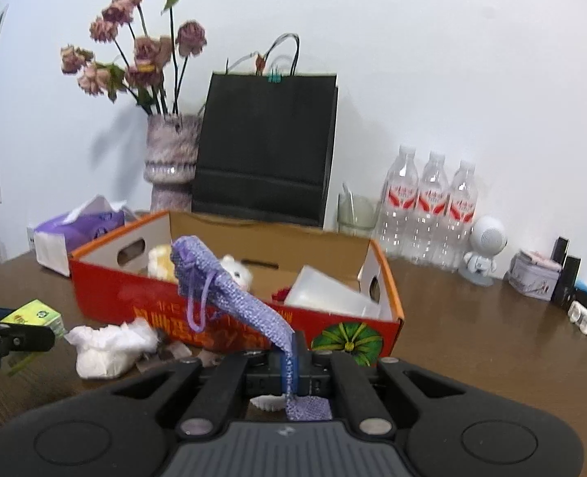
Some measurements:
How far is the spot at (349, 178) from where the picture was taken?
612mm
The spot at (196, 140) — depth?
590mm
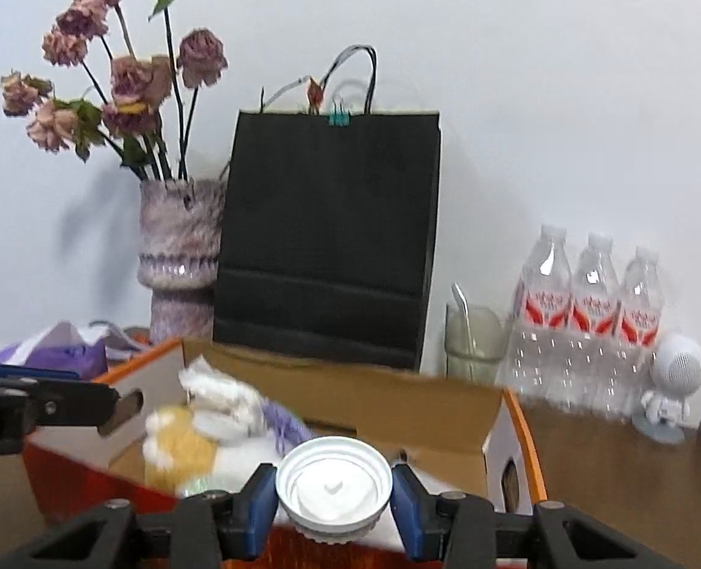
How far is the spot at (283, 396) from where the picture was taken?
417mm
The spot at (369, 39) — depth?
560mm
